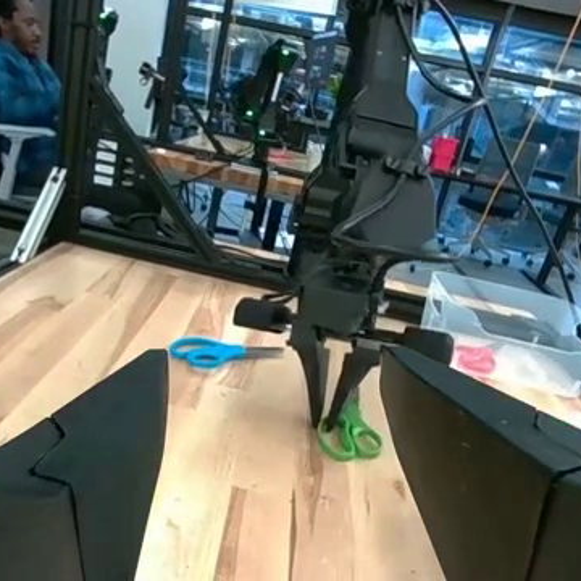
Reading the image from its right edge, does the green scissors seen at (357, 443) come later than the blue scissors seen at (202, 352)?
No

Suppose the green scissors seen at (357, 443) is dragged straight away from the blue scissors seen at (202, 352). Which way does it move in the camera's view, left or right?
Right

